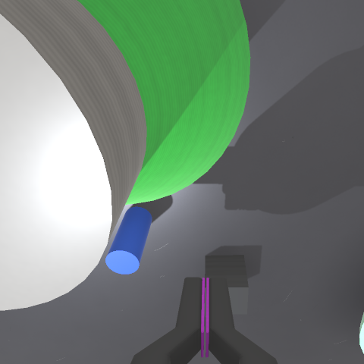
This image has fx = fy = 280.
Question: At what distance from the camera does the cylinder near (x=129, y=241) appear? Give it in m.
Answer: 0.153 m

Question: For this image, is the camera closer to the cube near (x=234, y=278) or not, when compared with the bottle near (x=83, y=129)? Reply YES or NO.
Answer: NO

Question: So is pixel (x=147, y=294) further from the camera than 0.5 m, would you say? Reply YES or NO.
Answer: NO

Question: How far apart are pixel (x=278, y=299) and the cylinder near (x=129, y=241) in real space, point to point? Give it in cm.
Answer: 13.6 cm

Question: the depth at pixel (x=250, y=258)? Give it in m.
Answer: 0.195 m

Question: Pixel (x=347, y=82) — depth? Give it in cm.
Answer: 13.0 cm

